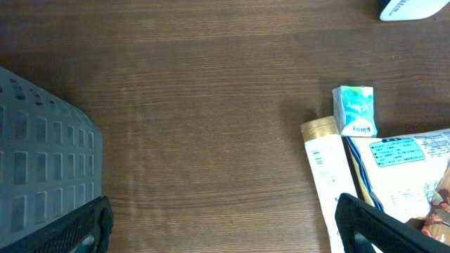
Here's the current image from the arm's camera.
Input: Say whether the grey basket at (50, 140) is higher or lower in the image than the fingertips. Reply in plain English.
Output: In the image, the grey basket at (50, 140) appears higher than the fingertips.
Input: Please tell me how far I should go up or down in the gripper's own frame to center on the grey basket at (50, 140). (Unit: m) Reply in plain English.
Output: The up/down offset of the grey basket at (50, 140) from the tool axis, in the gripper's own frame, is 0.040 m down.
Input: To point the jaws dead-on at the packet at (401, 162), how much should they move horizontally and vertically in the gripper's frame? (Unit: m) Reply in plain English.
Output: The in-plane displacement from the gripper axis to the packet at (401, 162) amounts to 0.232 m right and 0.101 m down.
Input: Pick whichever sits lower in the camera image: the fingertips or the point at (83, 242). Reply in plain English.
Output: The point at (83, 242) is lower in the camera image.
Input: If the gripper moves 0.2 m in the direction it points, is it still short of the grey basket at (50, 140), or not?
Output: No
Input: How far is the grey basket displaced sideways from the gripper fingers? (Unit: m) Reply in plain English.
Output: The lateral offset of the grey basket from the gripper fingertips is 0.176 m left.
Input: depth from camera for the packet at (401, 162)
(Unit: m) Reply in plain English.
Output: In camera coordinates, the packet at (401, 162) has a depth of 0.298 m.
